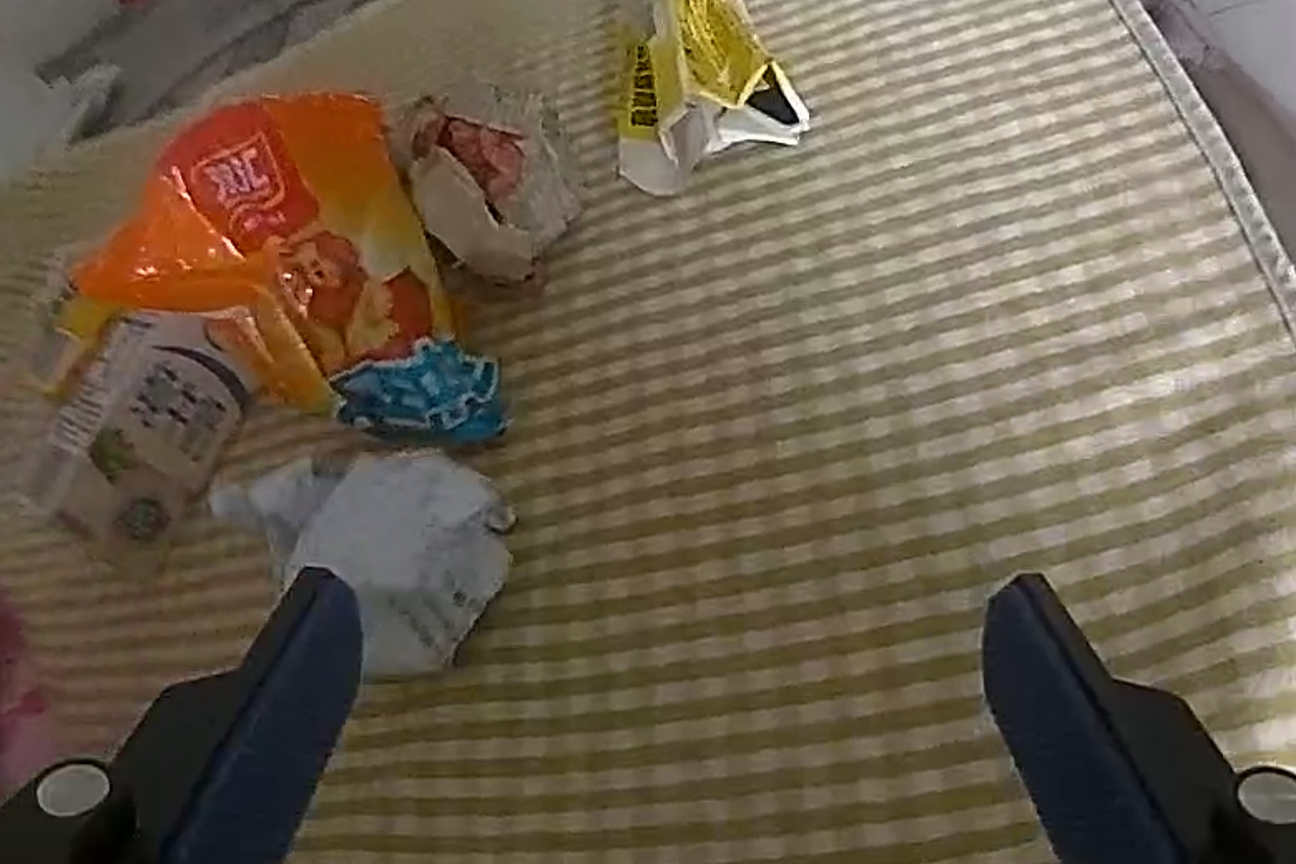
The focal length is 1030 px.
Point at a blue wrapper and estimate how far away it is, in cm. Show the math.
Position in the image: (424, 396)
Edges: (334, 394), (504, 394)
Apparent size = 504 − 334 = 170 px
Actual size ≈ 5.1 cm
Distance = focal length × actual size ÷ apparent size = 1030 × 5.1 ÷ 170 = 30.9 cm
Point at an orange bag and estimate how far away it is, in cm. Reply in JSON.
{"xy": [270, 240], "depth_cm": 28.4}
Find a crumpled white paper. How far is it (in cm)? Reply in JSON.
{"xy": [401, 542], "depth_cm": 24.5}
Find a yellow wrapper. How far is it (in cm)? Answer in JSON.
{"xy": [687, 39], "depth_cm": 32.6}
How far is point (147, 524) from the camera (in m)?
0.33
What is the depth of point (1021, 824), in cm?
18.0
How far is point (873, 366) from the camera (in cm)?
26.6
